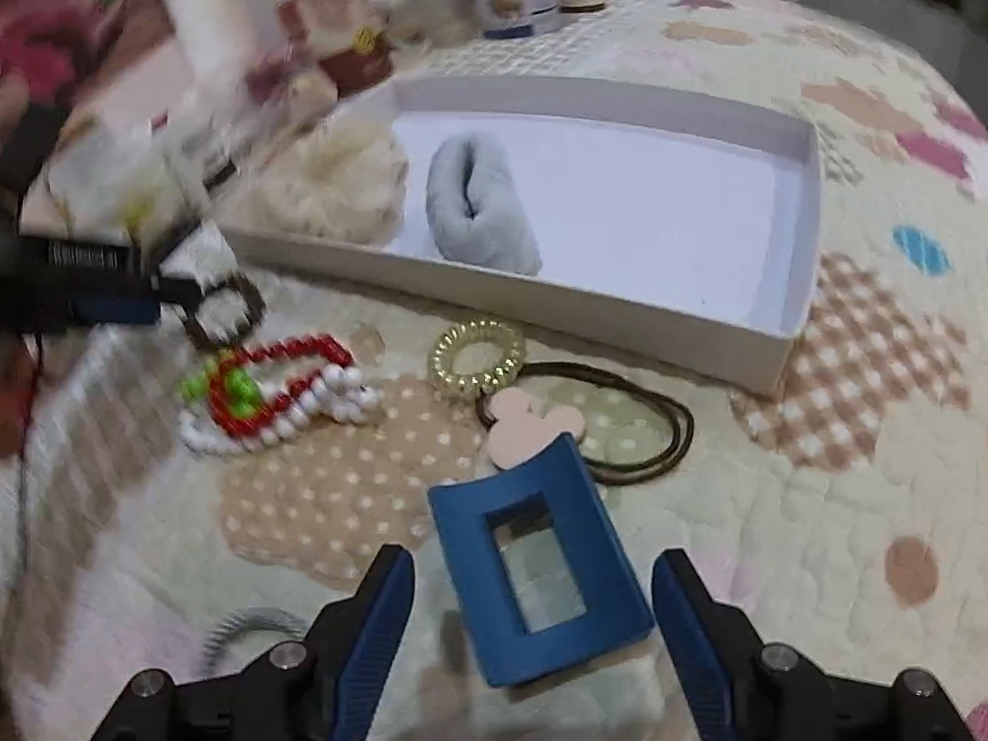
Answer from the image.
The picture puts the blue clip at <617, 617> at a depth of 125 mm.
The picture puts the white tray at <672, 207> at a depth of 244 mm.
The breadth of the blue clip at <617, 617> is about 46 mm.
distance from the blue clip at <617, 617> to the white tray at <672, 207> is roughly 212 mm
